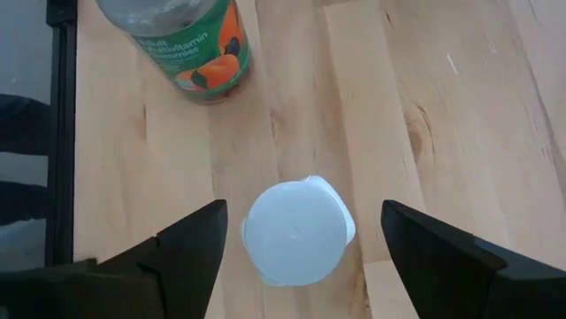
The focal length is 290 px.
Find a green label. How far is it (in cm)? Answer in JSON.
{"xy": [199, 54], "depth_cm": 15.5}
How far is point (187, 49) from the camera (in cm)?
14.7
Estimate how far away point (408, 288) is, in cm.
9.1
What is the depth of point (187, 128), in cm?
21.1
